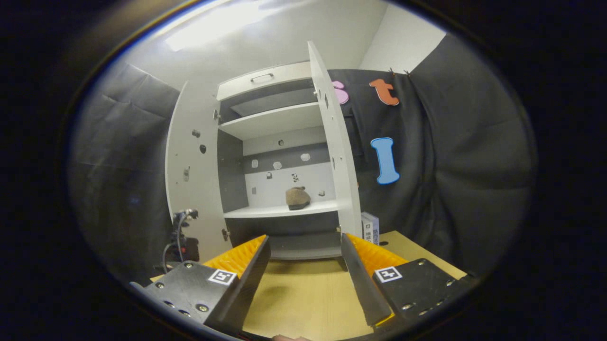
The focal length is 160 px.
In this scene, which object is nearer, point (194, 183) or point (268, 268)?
point (194, 183)

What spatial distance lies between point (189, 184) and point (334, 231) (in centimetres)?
68.9

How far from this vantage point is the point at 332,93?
26.5 cm

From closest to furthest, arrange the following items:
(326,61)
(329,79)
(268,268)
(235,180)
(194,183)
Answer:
(329,79) < (194,183) < (268,268) < (235,180) < (326,61)

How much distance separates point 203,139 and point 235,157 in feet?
0.924

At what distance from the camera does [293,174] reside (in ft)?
2.709

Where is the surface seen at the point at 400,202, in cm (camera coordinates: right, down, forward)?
(61.9, 21.1, 82.3)

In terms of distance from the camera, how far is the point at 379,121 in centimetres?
84.2

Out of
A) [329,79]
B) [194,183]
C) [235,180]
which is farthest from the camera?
[235,180]

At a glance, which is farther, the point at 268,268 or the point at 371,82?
the point at 371,82

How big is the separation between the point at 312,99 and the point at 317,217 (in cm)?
75.9

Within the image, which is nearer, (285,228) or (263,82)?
(263,82)

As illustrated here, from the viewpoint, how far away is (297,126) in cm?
78.6

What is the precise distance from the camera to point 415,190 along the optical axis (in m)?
0.804

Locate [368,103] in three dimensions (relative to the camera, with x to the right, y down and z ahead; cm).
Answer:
(43.1, -54.0, 85.0)

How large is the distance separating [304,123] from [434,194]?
40.41 inches

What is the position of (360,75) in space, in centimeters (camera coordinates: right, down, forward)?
(42.1, -84.7, 85.9)

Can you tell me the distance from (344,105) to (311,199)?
691 millimetres

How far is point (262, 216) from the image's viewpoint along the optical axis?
1.755 feet

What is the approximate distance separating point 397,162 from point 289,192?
715mm

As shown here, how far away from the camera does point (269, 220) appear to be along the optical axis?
0.816 metres

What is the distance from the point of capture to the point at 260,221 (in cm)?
82.8

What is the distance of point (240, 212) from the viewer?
23.08 inches
